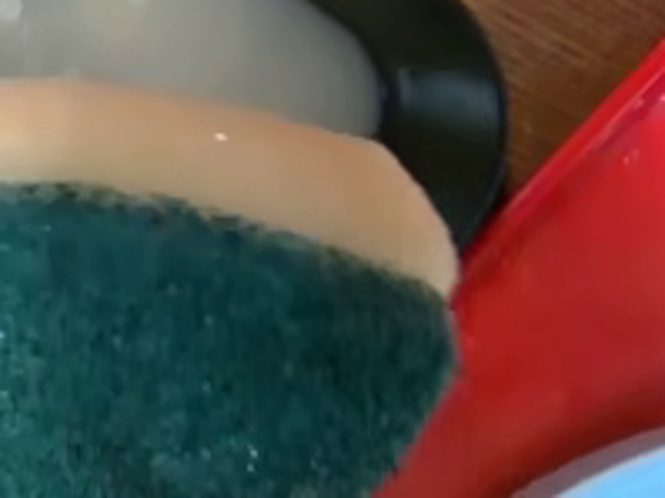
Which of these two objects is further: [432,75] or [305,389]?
[432,75]

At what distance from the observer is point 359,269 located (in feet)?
0.294

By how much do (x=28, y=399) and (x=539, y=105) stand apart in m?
0.156

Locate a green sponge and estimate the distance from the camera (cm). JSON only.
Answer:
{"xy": [88, 365], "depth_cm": 8.0}

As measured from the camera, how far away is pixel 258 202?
8.7 centimetres

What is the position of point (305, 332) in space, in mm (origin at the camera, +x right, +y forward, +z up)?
(-2, 87, -7)

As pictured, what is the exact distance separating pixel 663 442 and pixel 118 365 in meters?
0.175

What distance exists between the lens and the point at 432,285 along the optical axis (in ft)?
0.313

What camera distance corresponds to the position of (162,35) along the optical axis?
194 mm

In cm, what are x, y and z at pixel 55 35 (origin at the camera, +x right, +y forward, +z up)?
(-5.0, 18.9, 3.8)

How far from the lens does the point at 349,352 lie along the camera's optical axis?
8.9cm

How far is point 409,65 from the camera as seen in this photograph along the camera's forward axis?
19.2 centimetres

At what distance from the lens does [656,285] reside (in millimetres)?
228

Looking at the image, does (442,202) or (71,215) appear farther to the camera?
(442,202)

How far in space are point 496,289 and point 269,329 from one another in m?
0.140

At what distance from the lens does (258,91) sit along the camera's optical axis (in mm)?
201

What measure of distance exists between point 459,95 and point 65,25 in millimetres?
70
